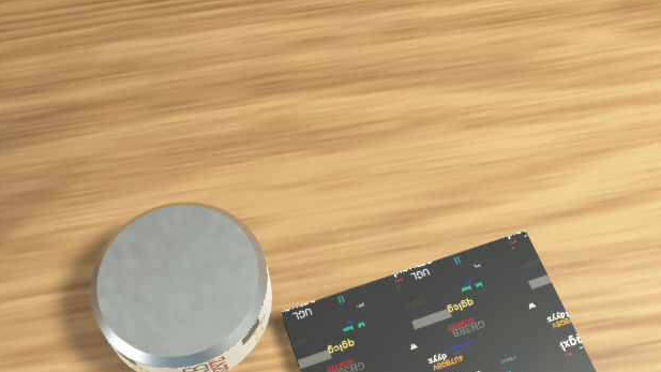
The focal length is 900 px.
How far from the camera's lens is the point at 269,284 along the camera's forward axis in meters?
0.441

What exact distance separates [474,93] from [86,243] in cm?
23.0

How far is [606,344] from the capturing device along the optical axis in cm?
44.7

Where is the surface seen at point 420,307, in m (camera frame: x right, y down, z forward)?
(0.044, 0.059, 0.445)

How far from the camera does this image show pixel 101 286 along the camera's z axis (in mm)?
428

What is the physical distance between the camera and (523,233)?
0.462m

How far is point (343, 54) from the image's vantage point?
0.531m

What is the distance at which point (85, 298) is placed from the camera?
46.3 cm

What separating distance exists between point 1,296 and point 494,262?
25.2 cm

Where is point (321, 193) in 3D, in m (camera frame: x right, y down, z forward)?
(-0.005, 0.004, 0.488)

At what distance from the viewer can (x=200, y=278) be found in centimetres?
42.9

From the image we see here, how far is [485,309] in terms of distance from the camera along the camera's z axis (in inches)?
17.47

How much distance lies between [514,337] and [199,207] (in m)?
0.166

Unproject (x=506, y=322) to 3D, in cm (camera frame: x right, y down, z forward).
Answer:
(8.5, 6.6, 44.0)

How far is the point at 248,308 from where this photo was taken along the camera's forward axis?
16.60 inches
